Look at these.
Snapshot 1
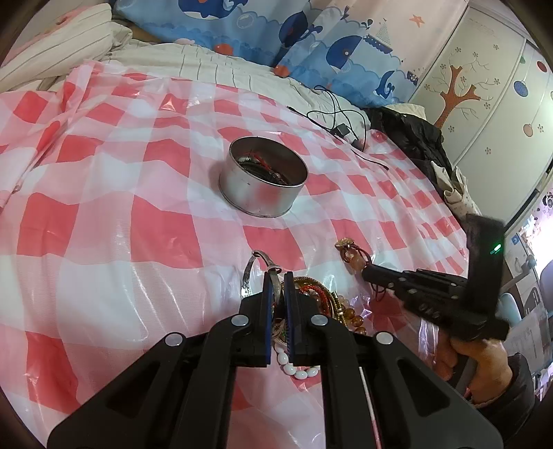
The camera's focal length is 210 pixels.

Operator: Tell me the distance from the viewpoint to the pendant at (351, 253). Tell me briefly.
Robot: 237 millimetres from the camera.
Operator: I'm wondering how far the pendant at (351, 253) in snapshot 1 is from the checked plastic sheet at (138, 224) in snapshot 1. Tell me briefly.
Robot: Just about 218 millimetres.
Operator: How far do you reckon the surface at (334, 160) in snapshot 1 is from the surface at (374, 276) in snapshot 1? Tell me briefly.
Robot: Just about 268 millimetres.
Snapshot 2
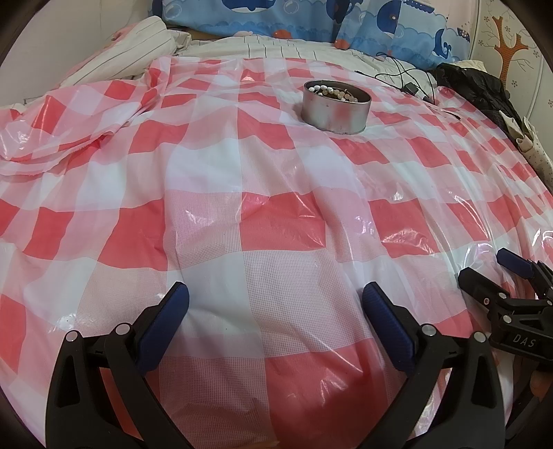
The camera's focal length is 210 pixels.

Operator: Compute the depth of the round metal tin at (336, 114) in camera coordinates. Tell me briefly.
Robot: About 231 millimetres.
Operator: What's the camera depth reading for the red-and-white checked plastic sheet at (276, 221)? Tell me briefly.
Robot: Approximately 131 millimetres.
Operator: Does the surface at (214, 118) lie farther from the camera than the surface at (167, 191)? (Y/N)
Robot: Y.
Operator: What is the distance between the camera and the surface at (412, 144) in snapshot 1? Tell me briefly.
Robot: 670 millimetres.
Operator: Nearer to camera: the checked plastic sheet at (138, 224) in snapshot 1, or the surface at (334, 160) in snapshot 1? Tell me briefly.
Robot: The checked plastic sheet at (138, 224) in snapshot 1.
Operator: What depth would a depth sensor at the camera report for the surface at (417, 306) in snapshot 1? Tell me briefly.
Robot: Approximately 138 millimetres.
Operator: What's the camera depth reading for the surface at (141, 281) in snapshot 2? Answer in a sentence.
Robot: I'd say 103 millimetres.
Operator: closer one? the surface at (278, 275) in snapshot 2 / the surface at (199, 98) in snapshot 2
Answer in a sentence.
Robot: The surface at (278, 275) in snapshot 2 is in front.
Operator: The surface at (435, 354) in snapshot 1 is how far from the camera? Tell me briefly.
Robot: Roughly 182 millimetres.
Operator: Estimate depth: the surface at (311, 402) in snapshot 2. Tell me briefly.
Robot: Approximately 71 millimetres.
